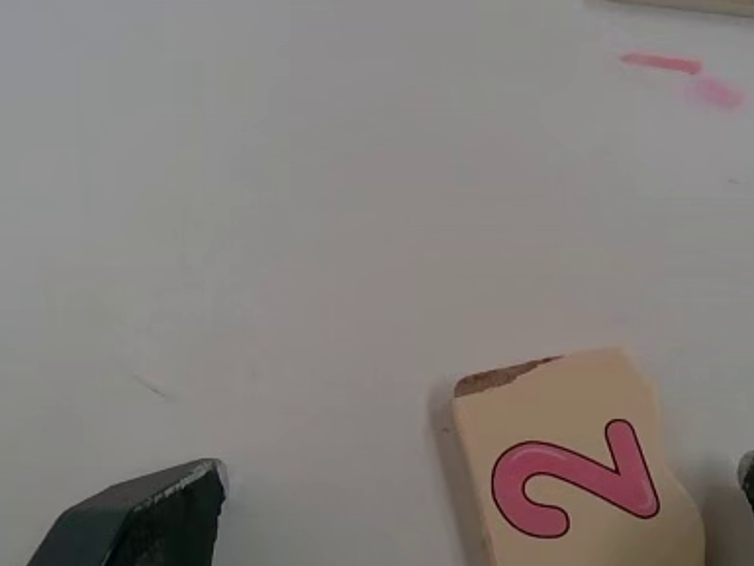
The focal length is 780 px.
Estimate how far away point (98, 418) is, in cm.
10.8
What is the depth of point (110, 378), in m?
0.111
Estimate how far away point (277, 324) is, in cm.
11.5
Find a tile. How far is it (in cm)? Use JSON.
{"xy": [592, 525], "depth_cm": 10.2}
